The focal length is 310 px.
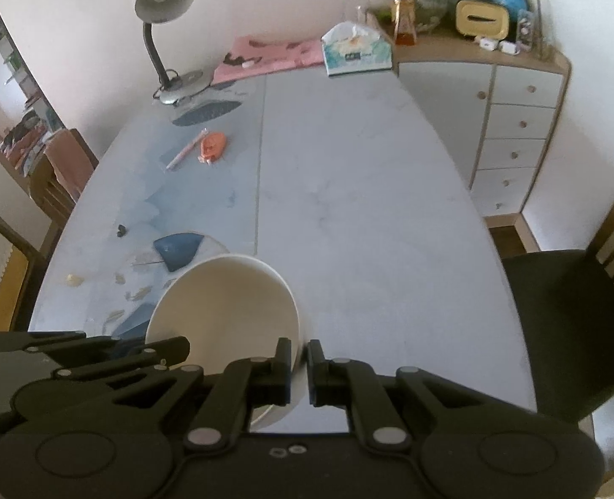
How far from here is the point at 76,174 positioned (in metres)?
0.983

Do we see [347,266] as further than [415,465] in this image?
Yes

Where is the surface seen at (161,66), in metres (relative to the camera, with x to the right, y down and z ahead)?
(-0.423, -0.552, 0.743)

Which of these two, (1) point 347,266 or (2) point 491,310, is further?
(1) point 347,266

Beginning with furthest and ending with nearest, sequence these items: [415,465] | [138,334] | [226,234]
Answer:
1. [226,234]
2. [138,334]
3. [415,465]

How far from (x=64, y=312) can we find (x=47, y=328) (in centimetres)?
5.4

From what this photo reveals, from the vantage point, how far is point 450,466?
0.137 ft

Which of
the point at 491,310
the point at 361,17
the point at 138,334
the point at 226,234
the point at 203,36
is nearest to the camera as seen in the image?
the point at 491,310

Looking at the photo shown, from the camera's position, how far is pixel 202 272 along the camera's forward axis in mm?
184

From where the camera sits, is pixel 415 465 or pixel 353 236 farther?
pixel 353 236

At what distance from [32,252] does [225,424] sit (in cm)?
230.7

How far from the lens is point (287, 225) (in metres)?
0.422

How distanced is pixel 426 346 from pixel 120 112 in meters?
1.298

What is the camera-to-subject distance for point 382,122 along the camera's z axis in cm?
52.8

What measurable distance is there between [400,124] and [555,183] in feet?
2.611

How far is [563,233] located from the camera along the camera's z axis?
853mm

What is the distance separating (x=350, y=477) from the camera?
0.141 feet

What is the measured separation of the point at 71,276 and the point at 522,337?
0.670 meters

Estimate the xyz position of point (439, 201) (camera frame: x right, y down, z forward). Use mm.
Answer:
(182, -68, 401)

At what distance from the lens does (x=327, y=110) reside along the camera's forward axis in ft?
1.911

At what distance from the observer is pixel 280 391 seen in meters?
0.090

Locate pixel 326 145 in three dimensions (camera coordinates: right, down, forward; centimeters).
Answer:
(3.3, -17.8, 51.3)

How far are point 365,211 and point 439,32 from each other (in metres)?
0.798
